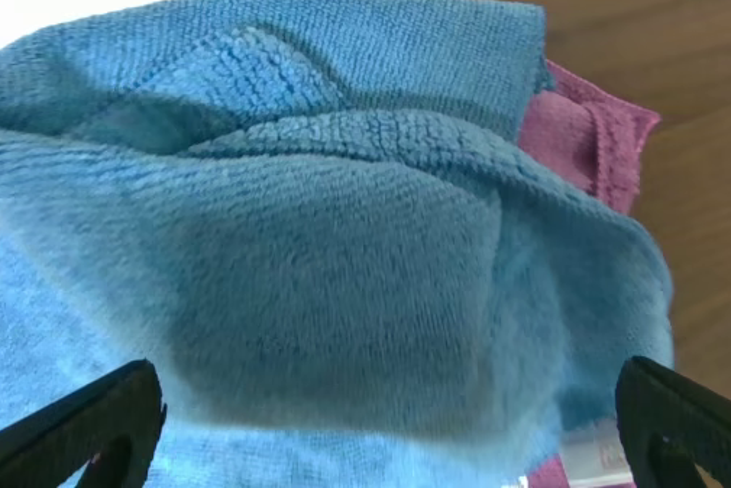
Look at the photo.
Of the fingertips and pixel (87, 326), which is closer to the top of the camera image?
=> Pixel (87, 326)
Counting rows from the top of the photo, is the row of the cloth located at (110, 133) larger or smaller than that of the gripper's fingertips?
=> Smaller
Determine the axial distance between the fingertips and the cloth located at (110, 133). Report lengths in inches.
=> Approx. 1.8 in
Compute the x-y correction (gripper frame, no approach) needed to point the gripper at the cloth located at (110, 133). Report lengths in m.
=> 0.069 m left / 0.043 m up
